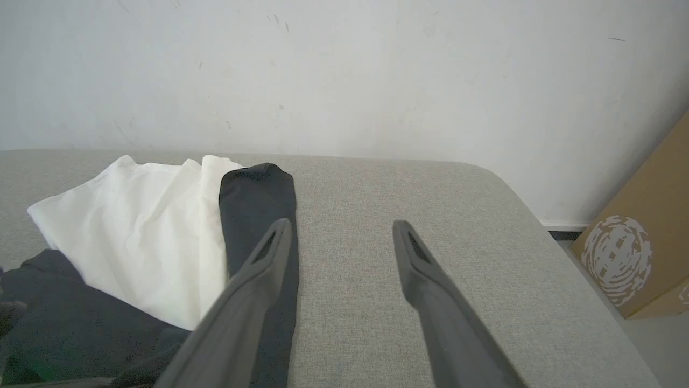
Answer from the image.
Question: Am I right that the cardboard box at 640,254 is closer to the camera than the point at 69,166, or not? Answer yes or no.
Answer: no

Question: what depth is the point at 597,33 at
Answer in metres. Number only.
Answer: 0.472

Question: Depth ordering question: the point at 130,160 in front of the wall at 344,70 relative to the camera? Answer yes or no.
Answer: yes

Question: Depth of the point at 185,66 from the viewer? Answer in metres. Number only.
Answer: 0.517

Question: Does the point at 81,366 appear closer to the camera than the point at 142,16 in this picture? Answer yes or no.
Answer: yes

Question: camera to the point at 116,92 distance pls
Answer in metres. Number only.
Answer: 0.550

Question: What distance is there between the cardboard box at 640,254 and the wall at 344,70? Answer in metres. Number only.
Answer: 0.807

